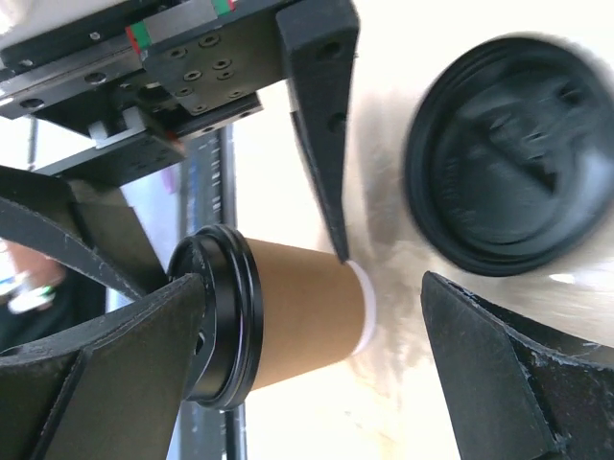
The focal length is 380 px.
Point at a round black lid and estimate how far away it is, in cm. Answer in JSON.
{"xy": [510, 152], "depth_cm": 15.4}
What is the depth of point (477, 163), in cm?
16.8
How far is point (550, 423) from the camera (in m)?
0.068
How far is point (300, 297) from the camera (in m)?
0.171
